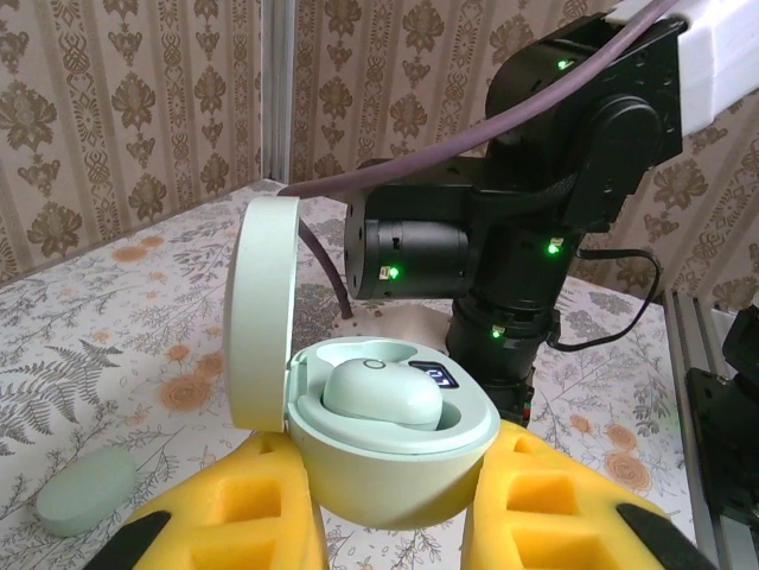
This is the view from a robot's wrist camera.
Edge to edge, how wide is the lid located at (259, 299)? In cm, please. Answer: Around 1.2 centimeters, I'd say.
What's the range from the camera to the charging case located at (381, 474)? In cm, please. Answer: Around 7.7 centimeters.
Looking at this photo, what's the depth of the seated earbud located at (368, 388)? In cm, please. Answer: Roughly 8.5 centimeters from the viewpoint.
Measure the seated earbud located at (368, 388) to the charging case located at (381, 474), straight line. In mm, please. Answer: About 15 millimeters apart.
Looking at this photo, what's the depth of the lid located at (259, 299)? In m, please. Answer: That's 0.082 meters.
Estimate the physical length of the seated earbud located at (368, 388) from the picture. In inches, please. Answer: Maybe 0.9 inches.
